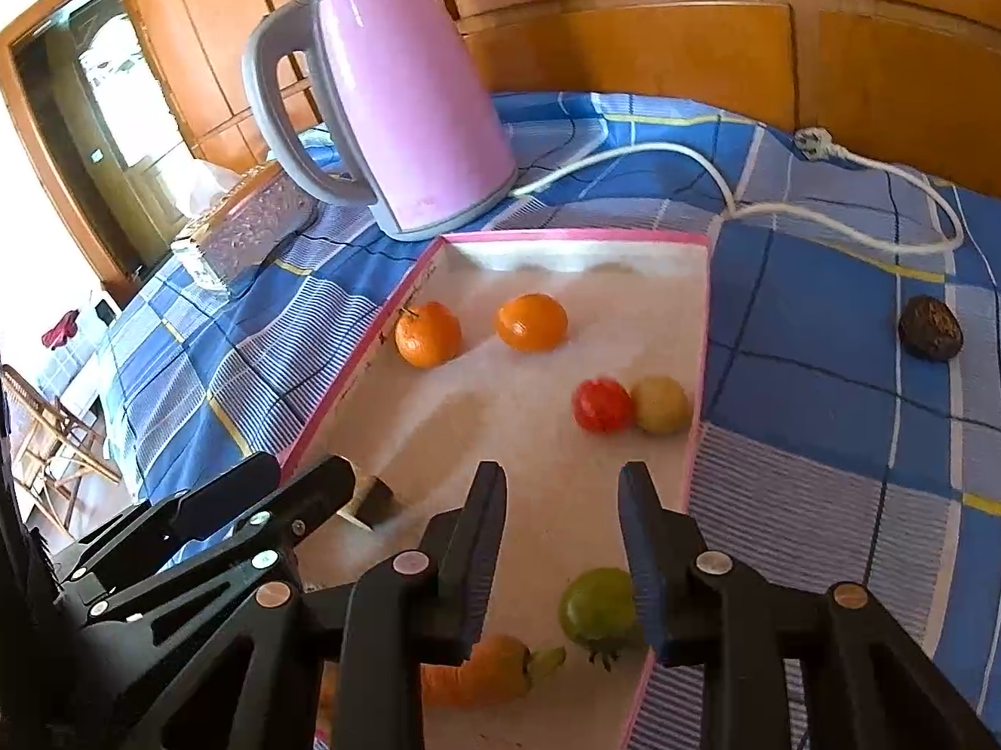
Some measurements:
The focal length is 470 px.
Estimate the distance between the camera and the dark fruit at 930,327. Report lengths in centimetres. Round it.
20
Is the yellowish fruit at 661,403's width bigger than 6.3 centimetres? (Y/N)
N.
Depth to the red tomato at 603,403, please. Report lengths in centimetres. Round it.
20
In terms of depth, which comes first from the camera: the pink-rimmed tray or the green tomato at 598,607?
green tomato
Please tell me the depth of the yellowish fruit at 661,403 as seen from the camera. Report lengths in centimetres. Round it.
20
